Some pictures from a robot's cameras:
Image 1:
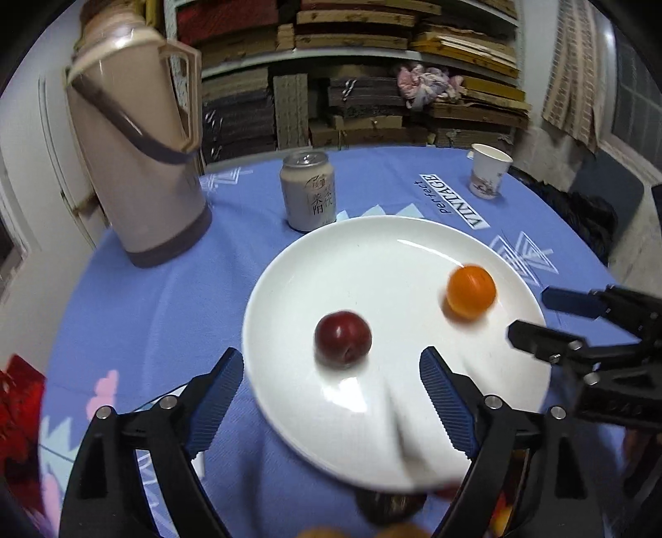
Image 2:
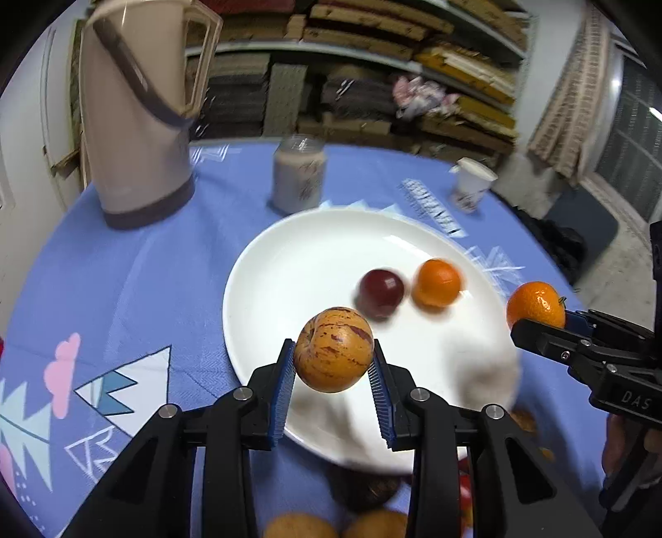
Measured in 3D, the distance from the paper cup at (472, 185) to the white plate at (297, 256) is 33.8 centimetres.
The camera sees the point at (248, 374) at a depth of 13.8 centimetres.
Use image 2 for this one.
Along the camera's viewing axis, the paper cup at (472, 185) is 37.1 centimetres out.
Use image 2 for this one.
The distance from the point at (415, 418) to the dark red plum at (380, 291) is 13.1 centimetres.
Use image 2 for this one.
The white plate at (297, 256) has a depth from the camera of 24.0 centimetres.
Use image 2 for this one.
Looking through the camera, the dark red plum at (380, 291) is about 19.5 centimetres away.
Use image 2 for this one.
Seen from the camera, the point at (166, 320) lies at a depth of 18.6 centimetres.
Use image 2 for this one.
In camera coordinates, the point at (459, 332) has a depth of 22.0 centimetres.
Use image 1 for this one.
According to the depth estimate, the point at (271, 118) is 102.0 centimetres from the camera.
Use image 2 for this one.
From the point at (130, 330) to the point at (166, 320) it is 3.9 centimetres.
